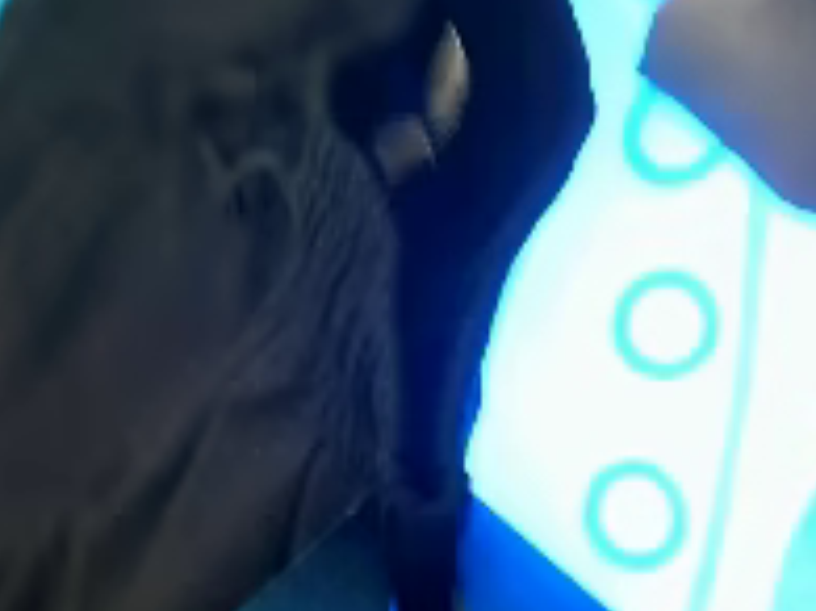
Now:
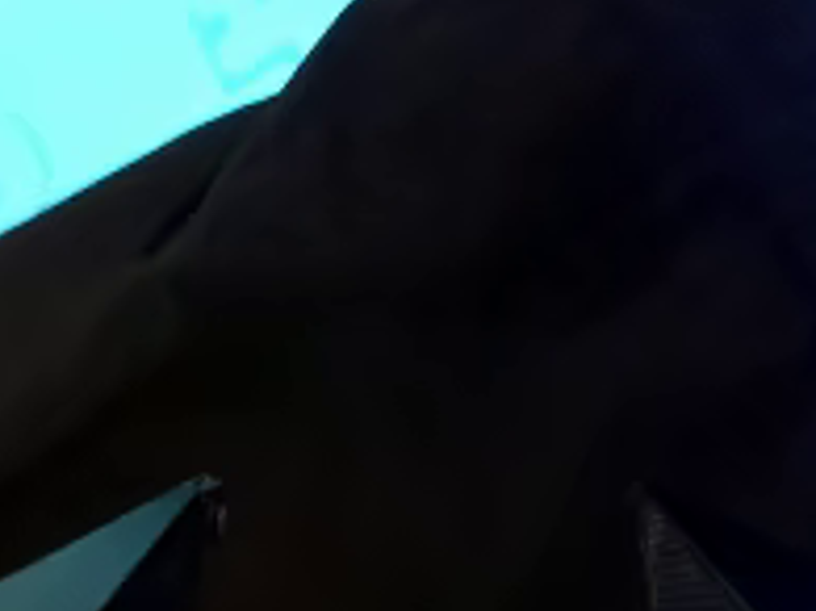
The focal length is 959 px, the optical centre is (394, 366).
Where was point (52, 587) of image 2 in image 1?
on the gripper
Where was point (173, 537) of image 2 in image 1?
on the gripper
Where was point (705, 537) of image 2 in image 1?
on the gripper
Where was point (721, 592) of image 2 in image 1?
on the gripper
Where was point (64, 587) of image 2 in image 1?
on the gripper
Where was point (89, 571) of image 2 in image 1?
on the gripper
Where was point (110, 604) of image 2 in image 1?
on the gripper
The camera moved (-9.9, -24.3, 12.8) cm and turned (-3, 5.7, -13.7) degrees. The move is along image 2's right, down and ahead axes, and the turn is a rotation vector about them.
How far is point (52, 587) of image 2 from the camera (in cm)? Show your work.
Same point in image 1: it moves with the camera, so can't triangulate
Depth by eye ≈ 12.2 cm
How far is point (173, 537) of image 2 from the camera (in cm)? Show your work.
Same point in image 1: it moves with the camera, so can't triangulate
Depth by eye ≈ 14.3 cm
